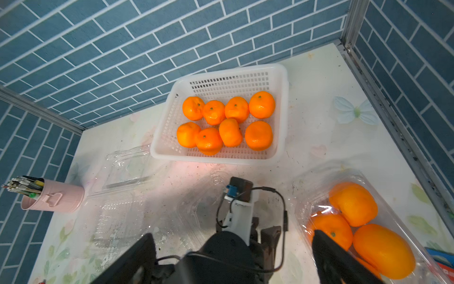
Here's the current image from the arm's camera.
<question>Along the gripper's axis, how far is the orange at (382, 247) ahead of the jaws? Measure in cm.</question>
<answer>9.6</answer>
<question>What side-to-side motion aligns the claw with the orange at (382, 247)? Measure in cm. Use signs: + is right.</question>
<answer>23.9</answer>
